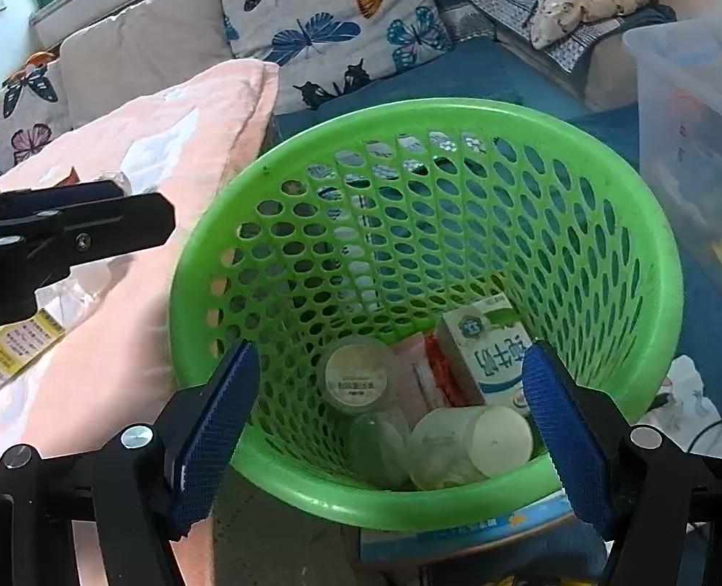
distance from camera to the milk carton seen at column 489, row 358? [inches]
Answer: 13.7 in
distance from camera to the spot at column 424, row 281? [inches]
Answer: 16.0 in
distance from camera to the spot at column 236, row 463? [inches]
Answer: 6.6 in
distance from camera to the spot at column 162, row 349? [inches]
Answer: 8.7 in
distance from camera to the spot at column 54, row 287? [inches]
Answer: 11.8 in
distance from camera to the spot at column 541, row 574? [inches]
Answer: 13.1 in
